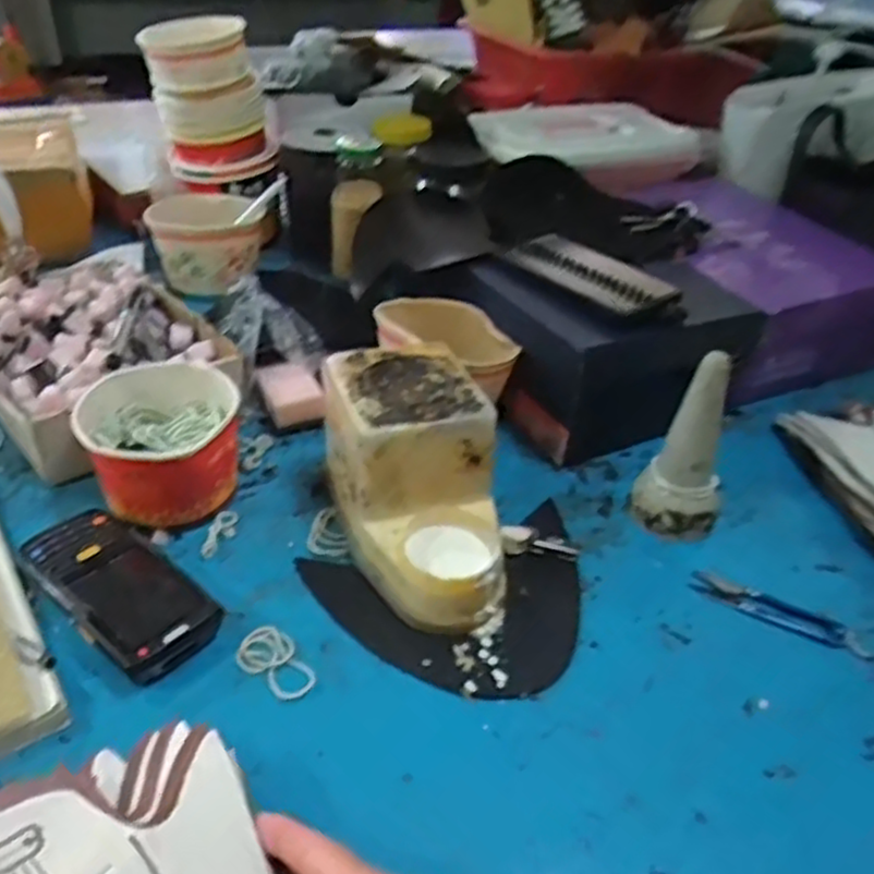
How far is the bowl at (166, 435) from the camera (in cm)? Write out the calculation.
Edges: (71, 427), (238, 427)
Actual size ≈ 12.7 cm
Size in the image = 238 - 71 = 167 px
Focal length ≈ 780 px
Distance from the camera = focal length × actual size / size in the image = 780 × 12.7 / 167 = 59.3 cm
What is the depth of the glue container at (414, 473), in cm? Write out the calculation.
Edges: (410, 347), (425, 631)
Actual size ≈ 20.2 cm
Size in the image = √((425 - 410)² + (631 - 347)²) = 284 px
Distance from the camera = focal length × actual size / size in the image = 780 × 20.2 / 284 = 55.5 cm
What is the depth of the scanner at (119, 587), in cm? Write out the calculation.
Edges: (56, 524), (189, 657)
Actual size ≈ 12.2 cm
Size in the image = √((189 - 56)² + (657 - 524)²) = 188 px
Distance from the camera = focal length × actual size / size in the image = 780 × 12.2 / 188 = 50.6 cm
